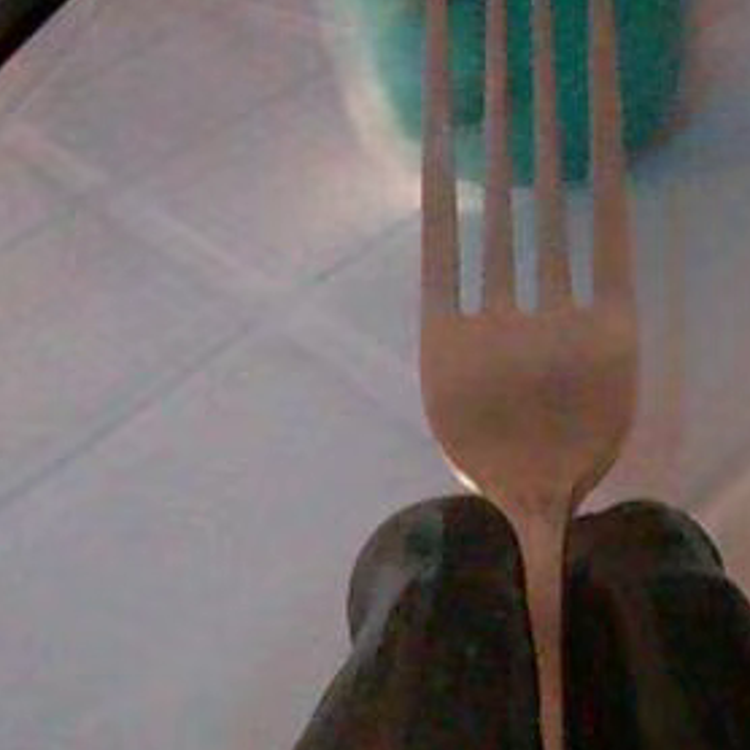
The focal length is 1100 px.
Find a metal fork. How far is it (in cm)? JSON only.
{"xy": [524, 392], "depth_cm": 11.4}
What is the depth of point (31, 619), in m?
0.175
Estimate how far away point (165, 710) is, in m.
0.153
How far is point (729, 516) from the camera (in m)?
0.156
